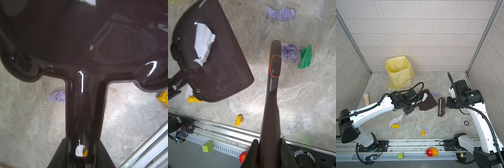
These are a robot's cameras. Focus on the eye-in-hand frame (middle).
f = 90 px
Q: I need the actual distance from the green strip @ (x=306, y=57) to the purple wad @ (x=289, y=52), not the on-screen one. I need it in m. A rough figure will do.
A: 0.05
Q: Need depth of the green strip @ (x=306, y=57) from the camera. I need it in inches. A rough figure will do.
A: 10
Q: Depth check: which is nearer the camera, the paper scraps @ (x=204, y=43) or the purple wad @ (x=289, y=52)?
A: paper scraps
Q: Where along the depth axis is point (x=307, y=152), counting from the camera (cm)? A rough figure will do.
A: 28
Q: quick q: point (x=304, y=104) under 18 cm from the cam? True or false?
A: false
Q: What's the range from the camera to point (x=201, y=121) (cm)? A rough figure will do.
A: 49
